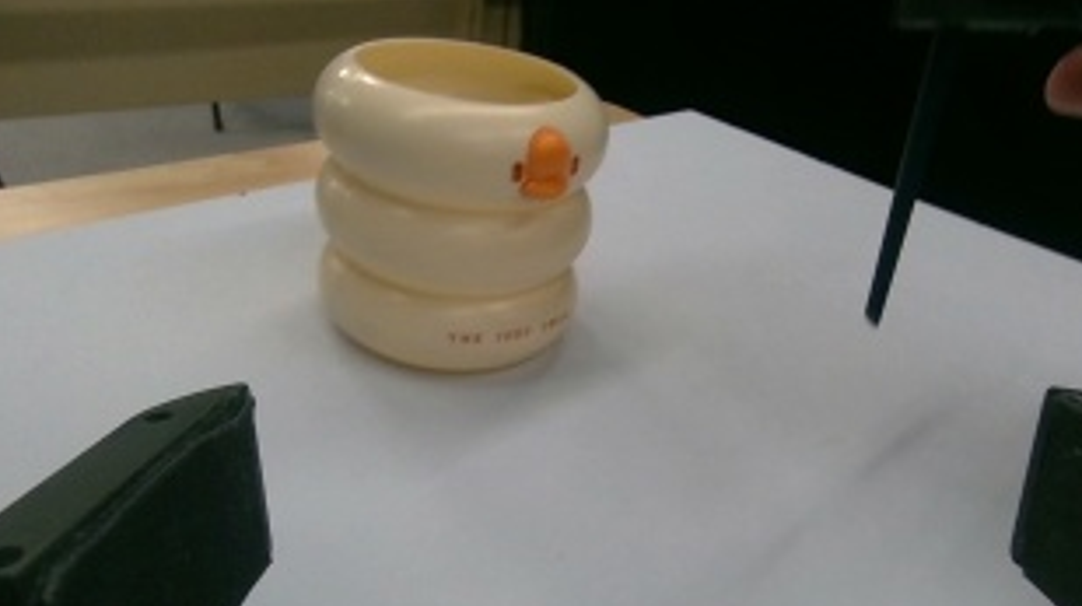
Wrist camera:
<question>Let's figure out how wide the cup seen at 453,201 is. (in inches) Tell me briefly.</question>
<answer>About 3.8 inches, judging by the image.</answer>
